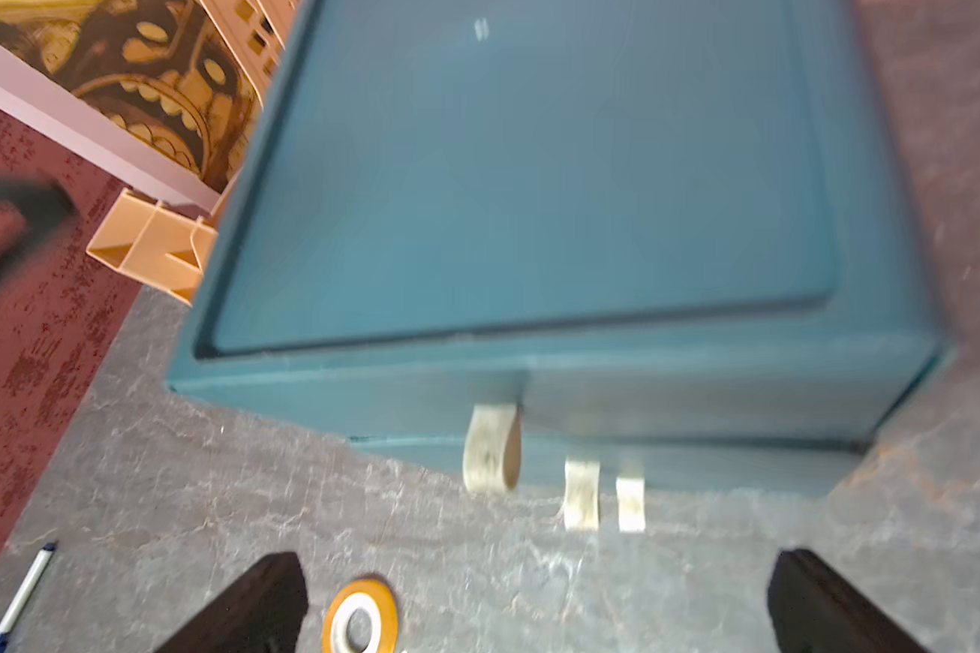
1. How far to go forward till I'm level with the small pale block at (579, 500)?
Estimated 0.08 metres.
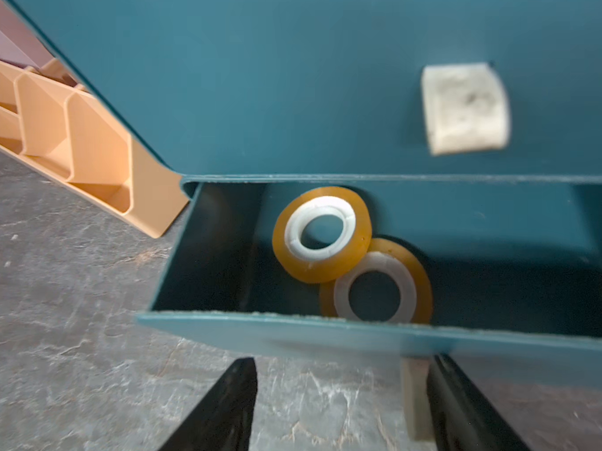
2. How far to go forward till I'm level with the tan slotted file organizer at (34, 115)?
Estimated 0.23 metres.
